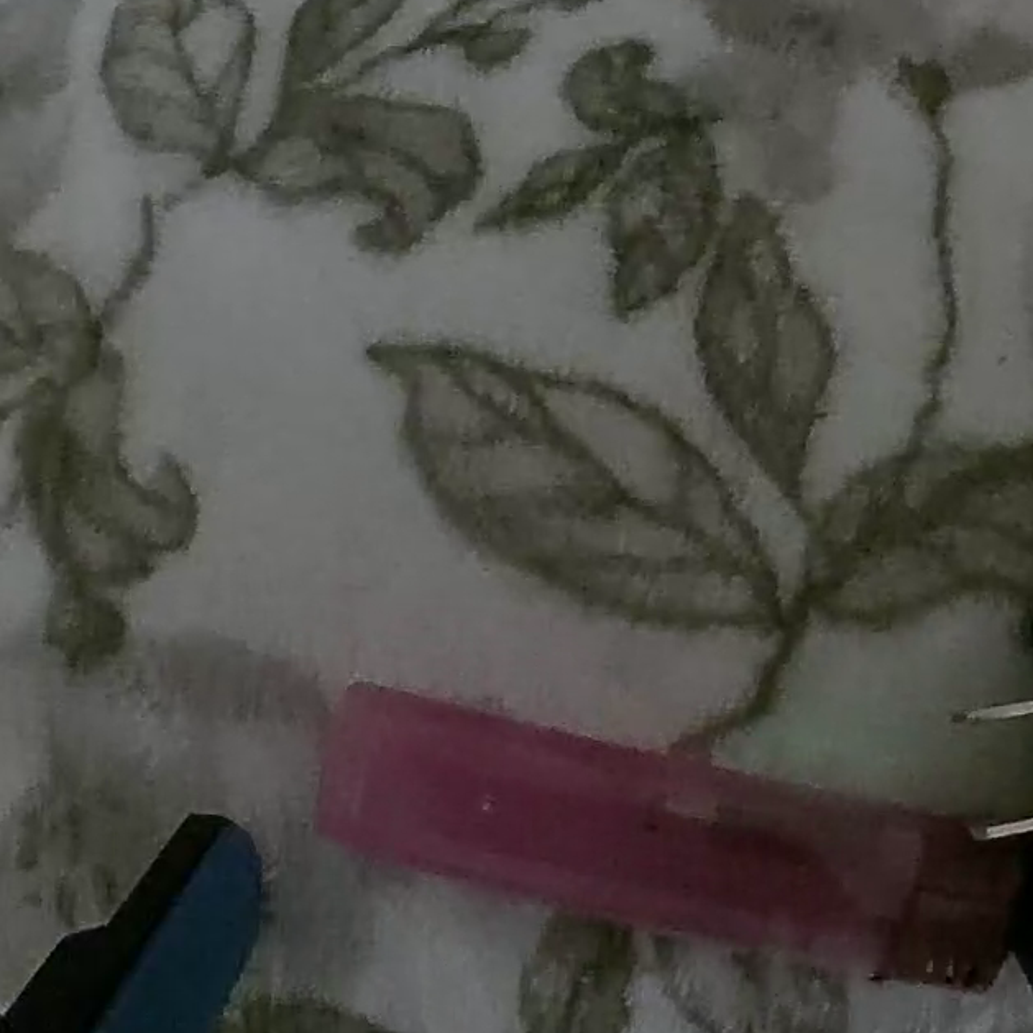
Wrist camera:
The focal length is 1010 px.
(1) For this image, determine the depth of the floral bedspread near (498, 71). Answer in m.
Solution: In camera coordinates, the floral bedspread near (498, 71) has a depth of 0.130m.
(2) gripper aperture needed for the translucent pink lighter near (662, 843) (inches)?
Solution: The real-world width of the translucent pink lighter near (662, 843) is close to 0.8in.
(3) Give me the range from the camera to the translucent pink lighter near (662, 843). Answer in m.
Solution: The translucent pink lighter near (662, 843) sits 0.105m from the camera.
